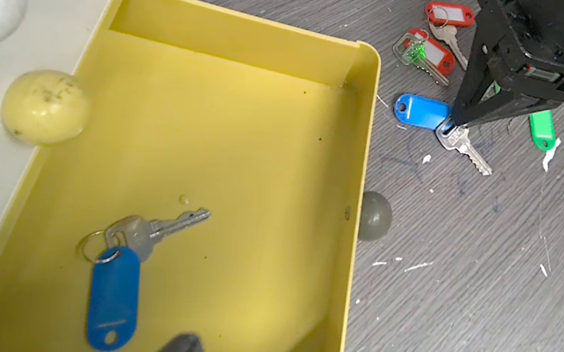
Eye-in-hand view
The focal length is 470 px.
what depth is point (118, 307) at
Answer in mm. 300 mm
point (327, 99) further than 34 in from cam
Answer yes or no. no
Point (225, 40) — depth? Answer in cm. 33.0 cm
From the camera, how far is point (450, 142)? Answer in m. 0.349 m
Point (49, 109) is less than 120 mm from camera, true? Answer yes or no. no
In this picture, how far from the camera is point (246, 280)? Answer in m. 0.310 m
